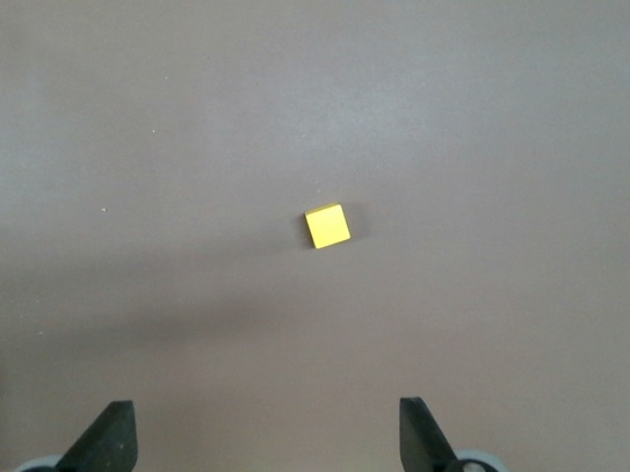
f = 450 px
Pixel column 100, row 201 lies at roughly 637 mm from the camera.
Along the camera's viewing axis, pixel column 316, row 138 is 642 mm out.
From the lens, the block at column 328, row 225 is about 621 mm away.
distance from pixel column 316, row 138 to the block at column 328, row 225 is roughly 127 mm
